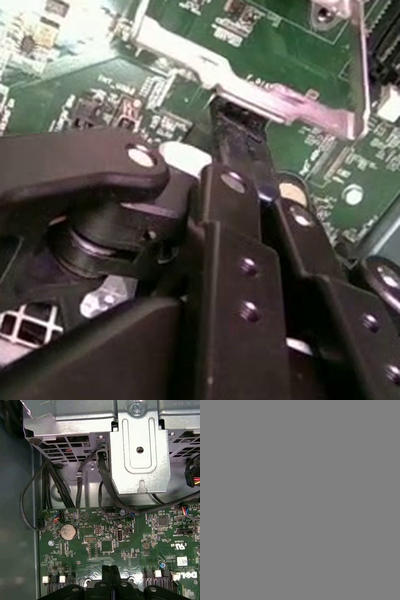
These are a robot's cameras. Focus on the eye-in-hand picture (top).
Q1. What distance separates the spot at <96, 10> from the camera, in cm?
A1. 19.2 cm.

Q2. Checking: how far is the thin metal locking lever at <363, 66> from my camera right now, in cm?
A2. 19.1 cm.

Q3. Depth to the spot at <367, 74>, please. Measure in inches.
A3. 7.5 in.

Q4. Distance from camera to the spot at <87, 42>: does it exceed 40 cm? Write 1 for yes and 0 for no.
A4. 0

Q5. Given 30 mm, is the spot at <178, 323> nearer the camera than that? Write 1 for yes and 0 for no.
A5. 0

